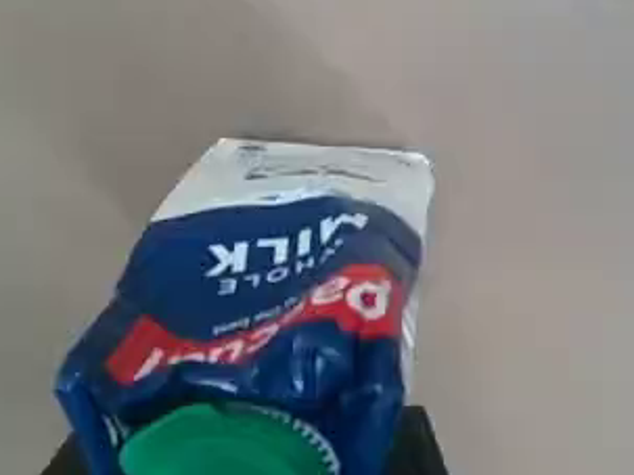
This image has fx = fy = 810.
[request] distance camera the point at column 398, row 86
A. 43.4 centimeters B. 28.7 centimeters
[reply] B.
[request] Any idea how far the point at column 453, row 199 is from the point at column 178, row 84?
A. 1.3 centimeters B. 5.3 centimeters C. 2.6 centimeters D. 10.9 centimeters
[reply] D.
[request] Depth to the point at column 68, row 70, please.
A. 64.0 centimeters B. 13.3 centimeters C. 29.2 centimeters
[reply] C.
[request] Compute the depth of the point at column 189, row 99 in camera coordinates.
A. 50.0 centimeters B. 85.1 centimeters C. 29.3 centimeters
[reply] C.
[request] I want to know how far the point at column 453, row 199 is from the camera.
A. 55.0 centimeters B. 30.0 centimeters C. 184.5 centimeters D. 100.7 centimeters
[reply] B.
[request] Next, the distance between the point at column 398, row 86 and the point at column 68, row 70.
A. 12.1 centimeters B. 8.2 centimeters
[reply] A.
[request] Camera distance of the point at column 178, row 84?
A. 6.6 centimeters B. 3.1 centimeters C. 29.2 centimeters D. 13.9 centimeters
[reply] C.
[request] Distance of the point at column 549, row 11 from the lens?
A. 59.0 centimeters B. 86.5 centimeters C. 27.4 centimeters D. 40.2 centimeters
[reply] C.
